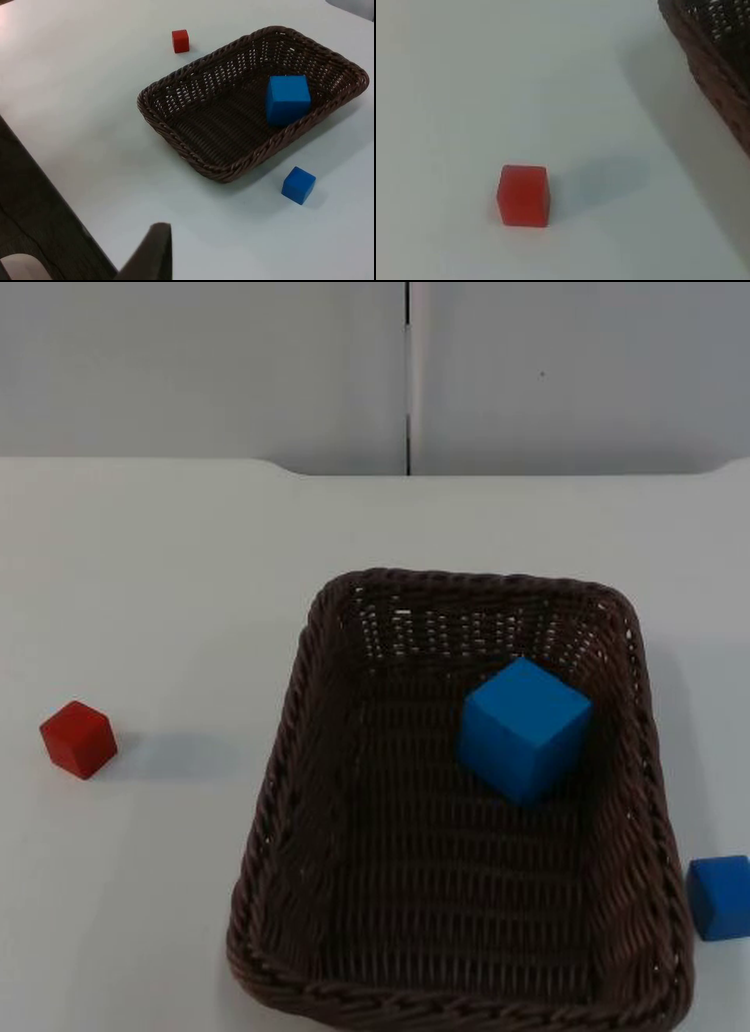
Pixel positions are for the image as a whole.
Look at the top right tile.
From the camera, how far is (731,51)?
58.1 cm

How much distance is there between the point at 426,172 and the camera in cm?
54.1

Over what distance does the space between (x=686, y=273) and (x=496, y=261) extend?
0.119 metres

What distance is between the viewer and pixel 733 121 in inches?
19.55

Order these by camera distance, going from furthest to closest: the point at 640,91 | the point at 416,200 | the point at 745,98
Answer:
the point at 640,91 → the point at 416,200 → the point at 745,98

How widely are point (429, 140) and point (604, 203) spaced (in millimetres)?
141

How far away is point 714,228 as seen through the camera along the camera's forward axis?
19.10 inches

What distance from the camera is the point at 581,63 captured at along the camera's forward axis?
60.9 centimetres

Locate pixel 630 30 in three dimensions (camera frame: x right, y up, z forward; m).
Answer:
(0.055, 0.089, 0.632)

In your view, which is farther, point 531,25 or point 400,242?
point 531,25

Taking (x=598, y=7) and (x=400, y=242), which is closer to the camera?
(x=400, y=242)

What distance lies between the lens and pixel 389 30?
2.150ft

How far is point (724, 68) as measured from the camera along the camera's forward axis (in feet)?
1.590

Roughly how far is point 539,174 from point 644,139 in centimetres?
9.6

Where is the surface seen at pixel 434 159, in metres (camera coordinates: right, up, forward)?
(-0.090, -0.014, 0.548)

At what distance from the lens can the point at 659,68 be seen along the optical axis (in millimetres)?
597

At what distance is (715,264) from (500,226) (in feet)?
0.463
